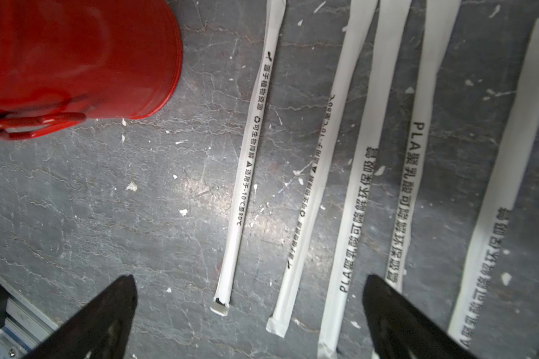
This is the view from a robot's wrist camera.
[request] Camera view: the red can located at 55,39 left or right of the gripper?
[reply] left
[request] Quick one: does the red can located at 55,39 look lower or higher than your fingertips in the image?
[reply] higher
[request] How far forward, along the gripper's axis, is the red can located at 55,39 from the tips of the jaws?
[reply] 1.5 in
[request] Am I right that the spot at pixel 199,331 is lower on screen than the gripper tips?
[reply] yes
